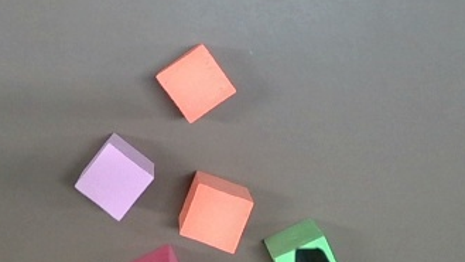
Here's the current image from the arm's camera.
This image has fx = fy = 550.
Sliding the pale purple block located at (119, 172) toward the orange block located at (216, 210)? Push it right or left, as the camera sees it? Right.
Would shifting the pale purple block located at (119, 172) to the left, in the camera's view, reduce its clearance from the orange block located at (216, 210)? No.
